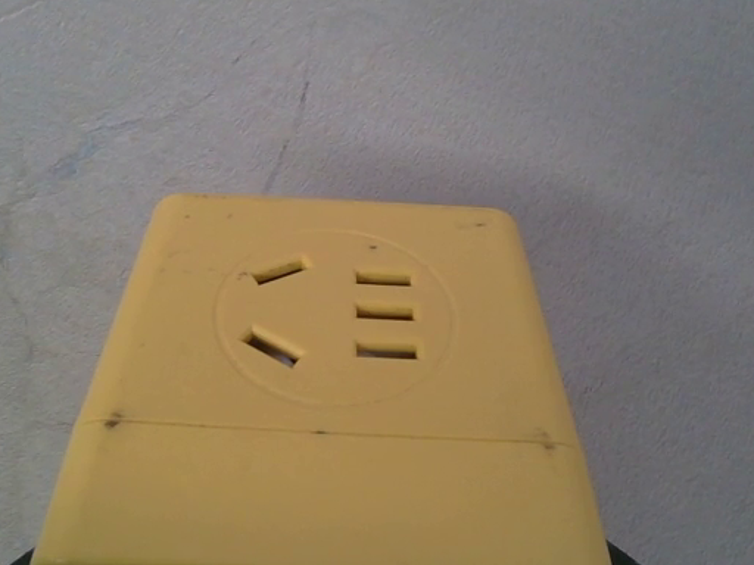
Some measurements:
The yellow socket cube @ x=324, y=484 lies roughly 3.5 cm from the fingertips.
